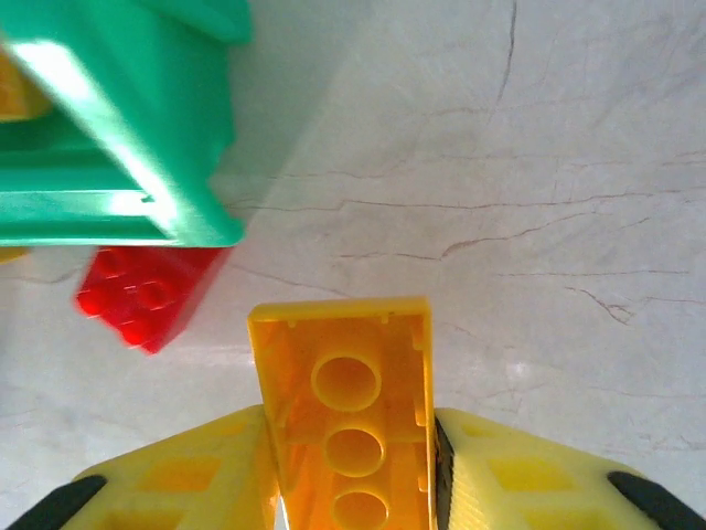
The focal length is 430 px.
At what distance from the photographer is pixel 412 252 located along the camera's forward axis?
0.134 m

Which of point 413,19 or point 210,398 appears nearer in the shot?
point 413,19

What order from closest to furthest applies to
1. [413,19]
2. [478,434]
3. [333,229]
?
[478,434]
[413,19]
[333,229]

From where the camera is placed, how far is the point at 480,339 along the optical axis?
0.138m

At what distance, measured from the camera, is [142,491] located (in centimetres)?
6.1

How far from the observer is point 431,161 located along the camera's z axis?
0.125m

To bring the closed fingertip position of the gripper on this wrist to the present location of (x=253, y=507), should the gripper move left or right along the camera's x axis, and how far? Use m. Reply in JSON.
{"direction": "left", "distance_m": 0.017}

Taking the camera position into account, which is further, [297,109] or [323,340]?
[297,109]

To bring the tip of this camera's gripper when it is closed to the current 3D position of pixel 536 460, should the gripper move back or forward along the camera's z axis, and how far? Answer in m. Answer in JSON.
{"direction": "back", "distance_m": 0.023}

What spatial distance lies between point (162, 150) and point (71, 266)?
0.106 metres

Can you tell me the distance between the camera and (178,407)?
16.6 cm

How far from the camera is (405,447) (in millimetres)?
87

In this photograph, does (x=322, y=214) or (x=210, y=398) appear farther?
(x=210, y=398)

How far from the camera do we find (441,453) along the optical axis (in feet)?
0.261

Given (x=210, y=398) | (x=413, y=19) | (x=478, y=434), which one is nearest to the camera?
(x=478, y=434)

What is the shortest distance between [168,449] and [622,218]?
0.126 meters

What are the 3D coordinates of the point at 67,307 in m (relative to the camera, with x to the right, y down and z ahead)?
(-0.105, 0.015, 0.161)

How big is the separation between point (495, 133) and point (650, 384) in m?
0.092

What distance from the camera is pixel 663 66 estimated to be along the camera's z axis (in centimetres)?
10.9

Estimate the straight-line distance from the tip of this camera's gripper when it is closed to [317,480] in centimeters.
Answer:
1.4

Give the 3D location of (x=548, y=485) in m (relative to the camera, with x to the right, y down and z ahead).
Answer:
(0.032, 0.035, 0.069)

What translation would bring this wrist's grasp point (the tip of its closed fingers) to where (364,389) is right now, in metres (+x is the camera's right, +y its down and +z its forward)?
(0.002, -0.011, -0.009)

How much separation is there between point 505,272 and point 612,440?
0.224ft

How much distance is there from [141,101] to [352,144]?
0.068 metres

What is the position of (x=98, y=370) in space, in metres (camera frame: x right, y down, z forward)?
(-0.097, 0.040, 0.167)

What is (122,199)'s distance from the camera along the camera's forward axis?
98mm
